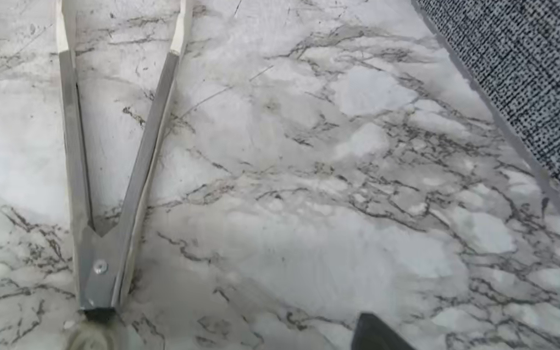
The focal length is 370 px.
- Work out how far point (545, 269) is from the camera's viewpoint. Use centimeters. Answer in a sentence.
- Point (545, 269) lies at roughly 23.5 cm from the camera.
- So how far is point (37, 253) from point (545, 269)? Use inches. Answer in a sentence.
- A string stretched from point (37, 253) to point (545, 269) would measure 9.8 in.
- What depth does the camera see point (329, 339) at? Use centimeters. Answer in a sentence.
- Along the camera's viewing axis, point (329, 339) is 18.2 cm out.
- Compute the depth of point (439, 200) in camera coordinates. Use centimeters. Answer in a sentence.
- The range from the camera to point (439, 200) is 23.9 cm.
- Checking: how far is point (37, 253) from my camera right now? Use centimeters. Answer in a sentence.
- The camera is separated from point (37, 253) by 15.5 cm.
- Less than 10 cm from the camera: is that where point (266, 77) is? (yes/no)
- No.
